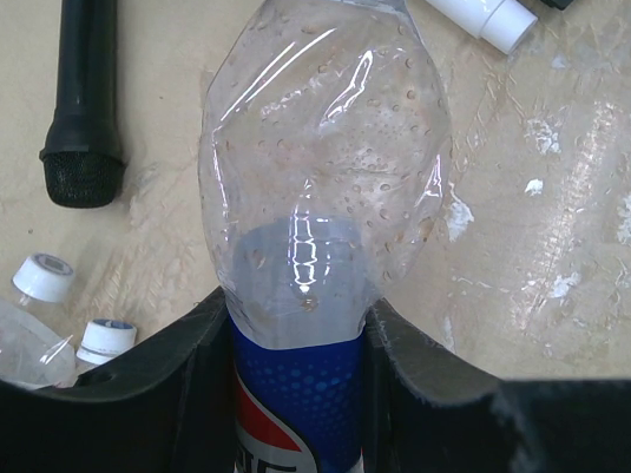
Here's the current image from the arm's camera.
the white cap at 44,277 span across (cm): 3.0
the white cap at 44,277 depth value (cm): 27.1
